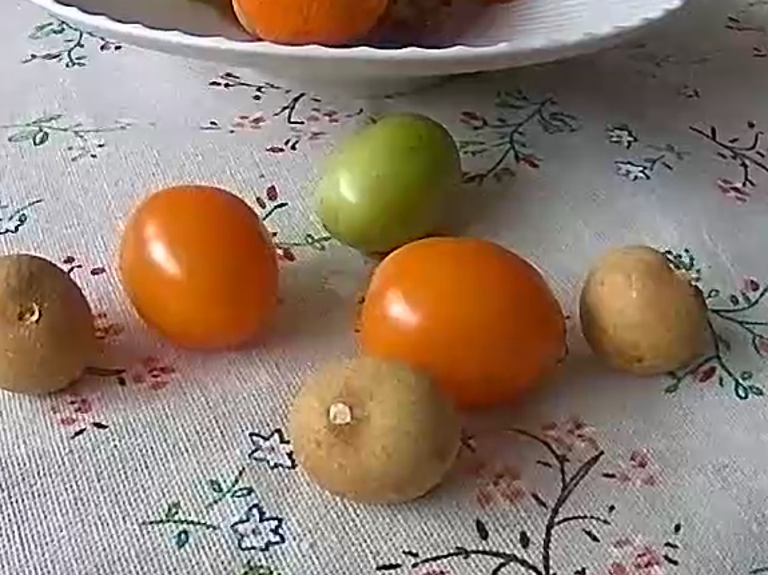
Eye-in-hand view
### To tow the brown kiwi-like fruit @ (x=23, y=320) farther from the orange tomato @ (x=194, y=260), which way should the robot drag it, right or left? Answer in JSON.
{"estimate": "left"}

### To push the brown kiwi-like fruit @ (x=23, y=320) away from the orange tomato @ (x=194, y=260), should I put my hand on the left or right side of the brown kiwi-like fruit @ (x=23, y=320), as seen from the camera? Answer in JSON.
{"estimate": "right"}

